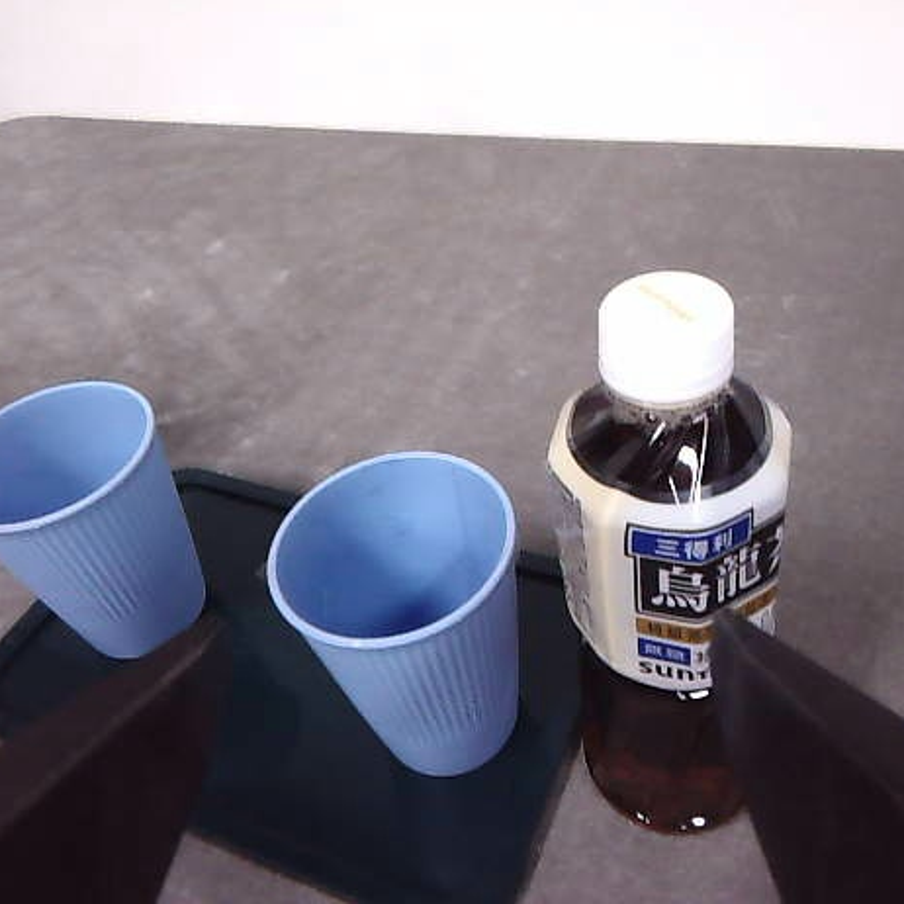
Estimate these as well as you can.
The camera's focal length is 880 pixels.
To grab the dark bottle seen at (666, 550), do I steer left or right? Right
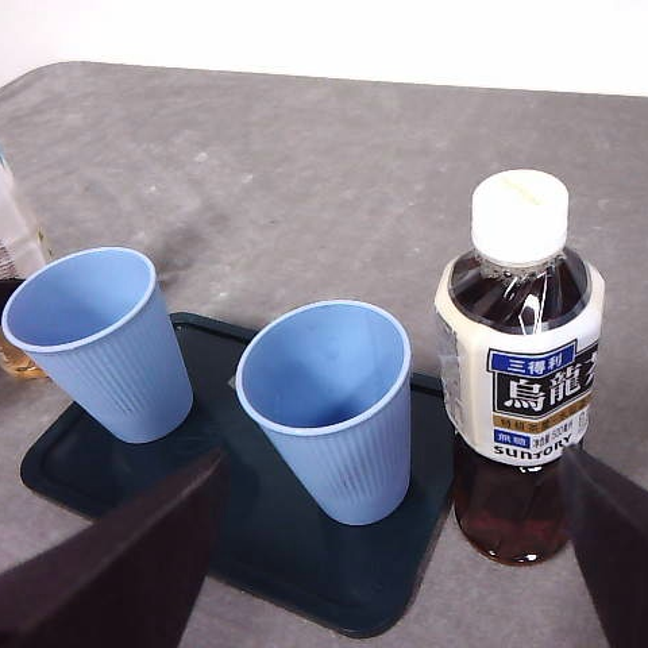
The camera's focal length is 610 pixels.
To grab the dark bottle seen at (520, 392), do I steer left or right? Right
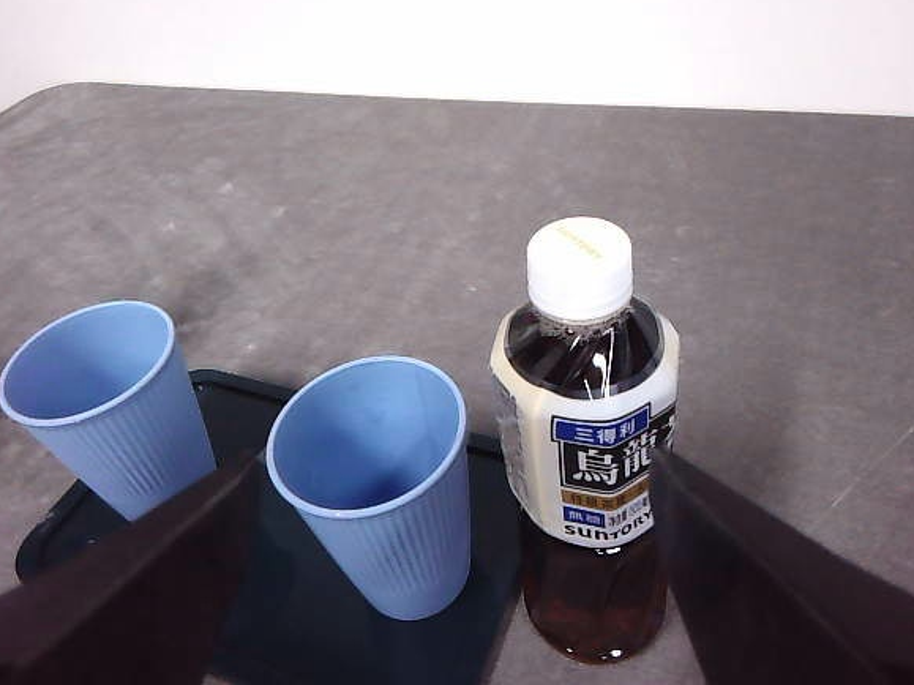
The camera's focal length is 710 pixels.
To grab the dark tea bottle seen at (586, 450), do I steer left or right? Right
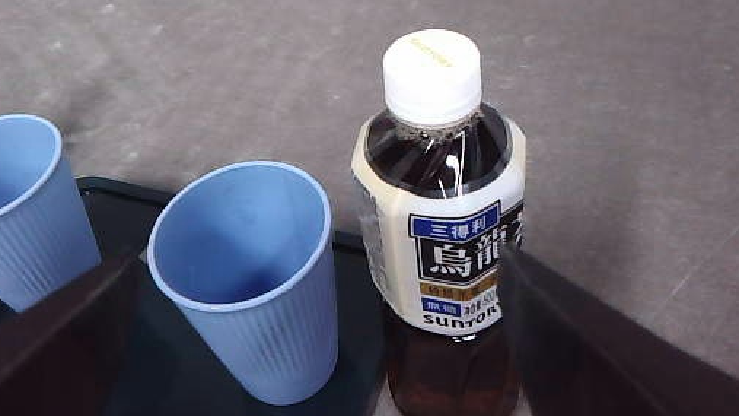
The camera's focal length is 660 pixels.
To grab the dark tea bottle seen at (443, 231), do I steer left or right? Right
